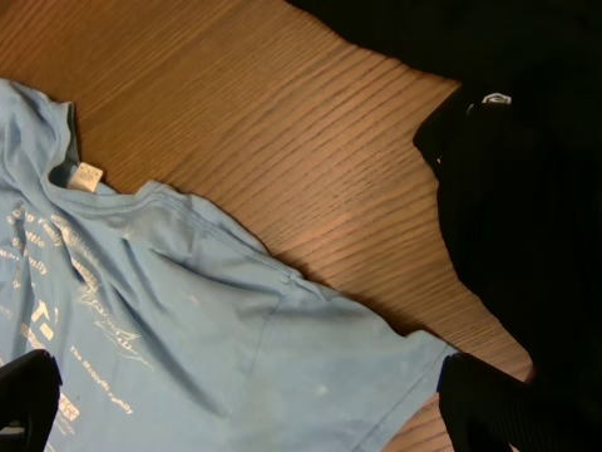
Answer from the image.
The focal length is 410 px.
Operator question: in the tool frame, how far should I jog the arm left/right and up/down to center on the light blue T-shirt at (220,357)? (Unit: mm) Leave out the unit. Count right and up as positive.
(-28, -204)

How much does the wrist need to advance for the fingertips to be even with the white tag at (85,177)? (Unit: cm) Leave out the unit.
32.3

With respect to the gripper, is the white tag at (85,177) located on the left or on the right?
left

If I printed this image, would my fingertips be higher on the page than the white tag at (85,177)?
no

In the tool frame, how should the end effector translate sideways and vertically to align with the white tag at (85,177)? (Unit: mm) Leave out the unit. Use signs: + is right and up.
(-168, -57)

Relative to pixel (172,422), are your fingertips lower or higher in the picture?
higher

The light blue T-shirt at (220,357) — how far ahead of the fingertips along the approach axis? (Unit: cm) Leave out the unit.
22.7

